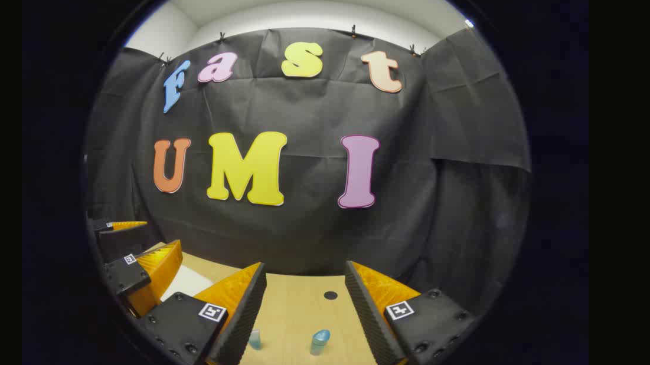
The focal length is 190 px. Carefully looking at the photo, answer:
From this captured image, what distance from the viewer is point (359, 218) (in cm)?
77.3

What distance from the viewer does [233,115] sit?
0.708 metres

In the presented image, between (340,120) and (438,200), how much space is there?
0.627 m

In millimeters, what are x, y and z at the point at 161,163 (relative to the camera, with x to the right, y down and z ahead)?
(-793, -128, 701)

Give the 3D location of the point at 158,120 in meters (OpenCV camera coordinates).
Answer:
(-0.866, -0.409, 0.700)

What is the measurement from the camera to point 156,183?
0.706 m

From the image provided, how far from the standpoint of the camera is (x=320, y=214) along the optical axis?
0.743 meters

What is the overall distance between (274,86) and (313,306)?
1.006m

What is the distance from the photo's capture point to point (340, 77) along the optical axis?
736mm

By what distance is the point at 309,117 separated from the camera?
0.725 metres

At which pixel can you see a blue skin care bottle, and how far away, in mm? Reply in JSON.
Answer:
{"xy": [319, 341], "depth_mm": 356}

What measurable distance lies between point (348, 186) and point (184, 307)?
2.320ft

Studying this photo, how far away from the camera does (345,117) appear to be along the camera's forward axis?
74.2 cm

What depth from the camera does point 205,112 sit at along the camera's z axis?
2.339 feet

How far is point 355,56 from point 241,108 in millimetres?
597
